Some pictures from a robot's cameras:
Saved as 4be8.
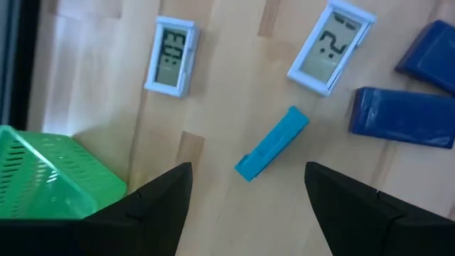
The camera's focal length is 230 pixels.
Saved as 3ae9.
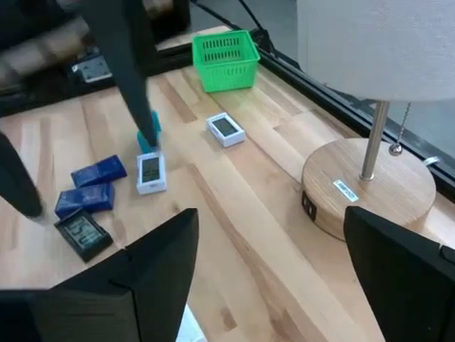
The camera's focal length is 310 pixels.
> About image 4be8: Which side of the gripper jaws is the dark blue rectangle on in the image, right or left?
Right.
